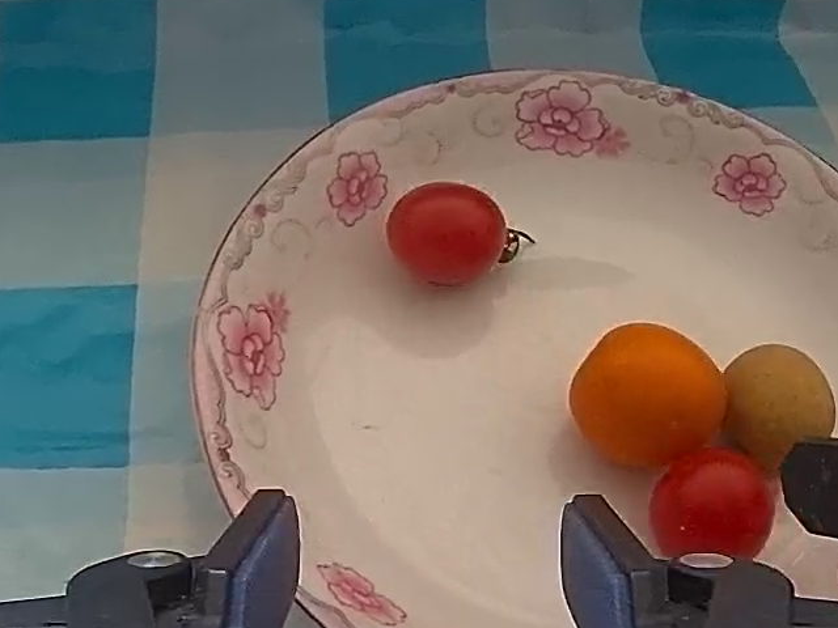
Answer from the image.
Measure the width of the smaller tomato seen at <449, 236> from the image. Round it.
3 cm
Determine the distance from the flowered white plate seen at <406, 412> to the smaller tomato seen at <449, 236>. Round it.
4 cm
